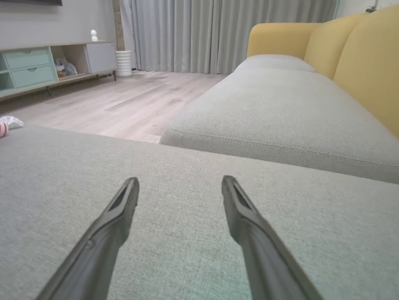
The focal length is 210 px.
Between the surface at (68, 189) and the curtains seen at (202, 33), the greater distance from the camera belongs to the curtains seen at (202, 33).
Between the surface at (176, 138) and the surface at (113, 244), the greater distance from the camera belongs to the surface at (176, 138).
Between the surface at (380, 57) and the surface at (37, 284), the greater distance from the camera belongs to the surface at (380, 57).
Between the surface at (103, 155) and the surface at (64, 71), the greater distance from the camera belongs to the surface at (64, 71).
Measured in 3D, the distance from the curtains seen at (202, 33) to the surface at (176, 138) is 130.5 in.
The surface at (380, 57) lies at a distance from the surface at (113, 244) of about 41.0 in.
